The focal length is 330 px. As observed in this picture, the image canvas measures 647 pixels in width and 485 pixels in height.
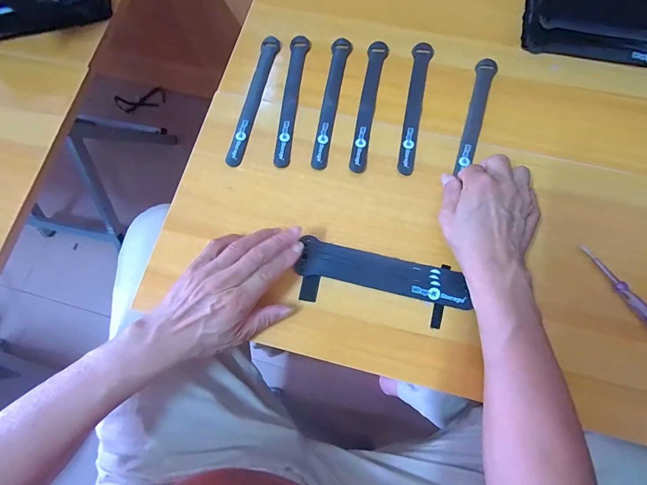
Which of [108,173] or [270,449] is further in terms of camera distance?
[108,173]

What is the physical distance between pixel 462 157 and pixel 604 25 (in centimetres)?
25.0

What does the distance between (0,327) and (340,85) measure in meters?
1.044

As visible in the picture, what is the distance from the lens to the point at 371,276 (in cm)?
37.6

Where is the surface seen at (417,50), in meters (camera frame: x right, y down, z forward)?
(0.129, -0.262, 0.456)

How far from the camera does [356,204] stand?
0.405m

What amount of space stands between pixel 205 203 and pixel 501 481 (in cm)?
39.8

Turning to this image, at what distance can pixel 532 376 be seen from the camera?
10.92 inches

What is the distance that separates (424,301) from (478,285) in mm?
67

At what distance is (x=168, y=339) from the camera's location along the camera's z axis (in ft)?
1.036

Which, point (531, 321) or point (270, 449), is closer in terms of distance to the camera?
point (531, 321)

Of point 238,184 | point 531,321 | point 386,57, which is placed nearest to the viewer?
point 531,321

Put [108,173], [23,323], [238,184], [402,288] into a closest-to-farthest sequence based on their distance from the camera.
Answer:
[402,288]
[238,184]
[23,323]
[108,173]

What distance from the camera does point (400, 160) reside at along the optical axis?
0.413 m

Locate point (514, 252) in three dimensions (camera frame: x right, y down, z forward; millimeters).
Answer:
(182, 9, 318)

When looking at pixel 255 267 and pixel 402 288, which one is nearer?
pixel 255 267

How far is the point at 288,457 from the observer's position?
41.8cm

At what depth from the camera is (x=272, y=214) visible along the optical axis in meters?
0.397

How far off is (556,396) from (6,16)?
0.796 meters

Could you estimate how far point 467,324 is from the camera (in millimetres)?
359

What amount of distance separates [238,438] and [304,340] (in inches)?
6.61

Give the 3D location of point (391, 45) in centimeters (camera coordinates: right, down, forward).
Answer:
(9.4, -27.2, 46.1)

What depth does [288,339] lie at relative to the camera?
35.4cm
